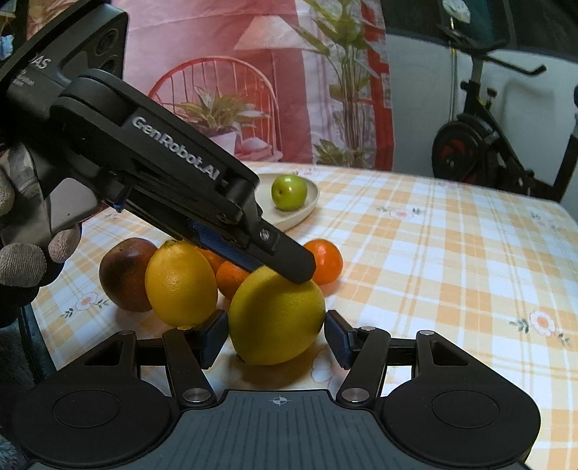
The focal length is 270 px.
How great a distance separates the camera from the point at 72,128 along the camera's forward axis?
6.9cm

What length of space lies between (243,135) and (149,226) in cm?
51.6

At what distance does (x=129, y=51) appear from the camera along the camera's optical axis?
1.659 feet

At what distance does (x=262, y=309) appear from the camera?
12.5 cm

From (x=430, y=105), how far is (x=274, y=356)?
1661 millimetres

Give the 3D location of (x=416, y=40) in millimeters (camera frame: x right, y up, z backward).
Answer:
(776, 1179, -992)

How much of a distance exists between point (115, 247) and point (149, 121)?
0.176 meters

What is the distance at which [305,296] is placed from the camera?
129 mm

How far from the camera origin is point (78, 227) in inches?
4.48

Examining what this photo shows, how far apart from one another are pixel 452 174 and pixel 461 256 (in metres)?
1.239

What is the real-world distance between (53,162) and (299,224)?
0.872ft

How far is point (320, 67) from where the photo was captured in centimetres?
73.7

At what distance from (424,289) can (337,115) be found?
2.736 feet

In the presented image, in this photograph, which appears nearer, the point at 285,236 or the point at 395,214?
the point at 285,236

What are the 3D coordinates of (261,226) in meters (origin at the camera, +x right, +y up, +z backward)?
(-0.007, 0.012, -0.119)

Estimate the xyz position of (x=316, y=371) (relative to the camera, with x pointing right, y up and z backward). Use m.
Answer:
(0.024, -0.073, -0.154)

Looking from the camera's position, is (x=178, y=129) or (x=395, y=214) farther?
(x=395, y=214)

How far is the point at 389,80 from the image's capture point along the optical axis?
83.5 centimetres

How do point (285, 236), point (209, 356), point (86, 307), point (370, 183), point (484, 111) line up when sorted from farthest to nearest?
point (484, 111) → point (370, 183) → point (86, 307) → point (285, 236) → point (209, 356)

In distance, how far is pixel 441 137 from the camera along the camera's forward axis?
1.148 metres

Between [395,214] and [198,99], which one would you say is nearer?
[395,214]

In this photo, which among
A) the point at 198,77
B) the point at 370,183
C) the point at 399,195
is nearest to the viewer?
the point at 399,195

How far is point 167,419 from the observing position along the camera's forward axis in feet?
0.151
